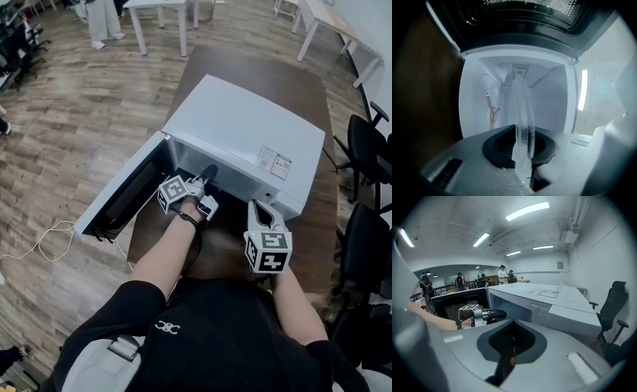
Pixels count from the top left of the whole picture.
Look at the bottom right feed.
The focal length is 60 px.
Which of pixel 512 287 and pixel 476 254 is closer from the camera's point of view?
pixel 512 287

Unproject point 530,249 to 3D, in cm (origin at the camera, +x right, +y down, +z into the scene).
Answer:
(115.9, -335.6, 384.2)

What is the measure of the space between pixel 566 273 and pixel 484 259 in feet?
20.333

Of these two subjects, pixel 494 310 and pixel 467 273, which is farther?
pixel 467 273

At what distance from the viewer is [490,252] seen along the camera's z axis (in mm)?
3997

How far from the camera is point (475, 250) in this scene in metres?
3.083

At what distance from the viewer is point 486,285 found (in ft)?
10.971

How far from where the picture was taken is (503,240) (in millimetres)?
2871

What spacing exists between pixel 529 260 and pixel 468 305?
5222 mm

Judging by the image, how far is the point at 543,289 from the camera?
0.209m

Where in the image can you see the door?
(457, 301)

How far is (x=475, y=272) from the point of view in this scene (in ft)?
15.848

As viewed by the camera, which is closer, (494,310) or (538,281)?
(494,310)

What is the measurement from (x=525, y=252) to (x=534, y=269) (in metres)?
1.678

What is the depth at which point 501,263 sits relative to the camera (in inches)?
200.89

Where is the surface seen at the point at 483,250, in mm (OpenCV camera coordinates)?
(-2393, -3226, 3525)

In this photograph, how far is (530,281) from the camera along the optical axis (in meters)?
4.827

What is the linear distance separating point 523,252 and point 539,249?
1.364m
